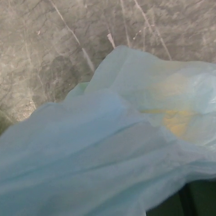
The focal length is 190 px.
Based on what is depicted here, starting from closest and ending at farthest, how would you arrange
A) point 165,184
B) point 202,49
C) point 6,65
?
1. point 165,184
2. point 6,65
3. point 202,49

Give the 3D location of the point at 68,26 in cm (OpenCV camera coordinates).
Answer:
(-5.0, -10.3, 24.7)

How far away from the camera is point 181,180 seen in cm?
5.7

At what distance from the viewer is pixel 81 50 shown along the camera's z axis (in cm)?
25.4

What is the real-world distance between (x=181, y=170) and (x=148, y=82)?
190 mm

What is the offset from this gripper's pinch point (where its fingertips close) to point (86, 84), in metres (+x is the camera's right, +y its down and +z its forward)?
(-0.026, -0.050, 0.109)

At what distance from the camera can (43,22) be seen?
0.785 feet

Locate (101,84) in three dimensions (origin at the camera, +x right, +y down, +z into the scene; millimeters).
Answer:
(-8, -32, 256)

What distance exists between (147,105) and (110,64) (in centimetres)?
7.3

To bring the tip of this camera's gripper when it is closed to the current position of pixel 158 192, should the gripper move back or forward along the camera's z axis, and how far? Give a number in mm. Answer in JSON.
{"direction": "back", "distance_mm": 69}

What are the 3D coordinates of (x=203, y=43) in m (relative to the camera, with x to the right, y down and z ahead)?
(0.147, -0.099, 0.294)

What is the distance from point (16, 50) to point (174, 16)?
218 mm

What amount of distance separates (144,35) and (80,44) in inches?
3.58

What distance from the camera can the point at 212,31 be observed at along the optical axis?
29.4 cm

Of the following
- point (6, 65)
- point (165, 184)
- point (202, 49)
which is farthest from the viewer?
point (202, 49)

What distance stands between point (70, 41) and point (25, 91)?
8.4 centimetres

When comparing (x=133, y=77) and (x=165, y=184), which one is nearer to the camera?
(x=165, y=184)

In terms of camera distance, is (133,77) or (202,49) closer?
(133,77)

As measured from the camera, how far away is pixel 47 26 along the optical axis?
24.1 centimetres

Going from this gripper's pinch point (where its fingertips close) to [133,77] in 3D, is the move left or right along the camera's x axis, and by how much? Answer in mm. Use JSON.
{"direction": "right", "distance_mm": 37}

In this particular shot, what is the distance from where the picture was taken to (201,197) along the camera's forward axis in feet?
0.159

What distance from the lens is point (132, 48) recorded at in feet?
0.882

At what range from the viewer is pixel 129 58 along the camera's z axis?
26.4 centimetres

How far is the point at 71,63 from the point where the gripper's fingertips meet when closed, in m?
0.137

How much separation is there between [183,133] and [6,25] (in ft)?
0.833

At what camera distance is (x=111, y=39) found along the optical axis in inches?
10.29

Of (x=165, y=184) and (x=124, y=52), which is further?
(x=124, y=52)
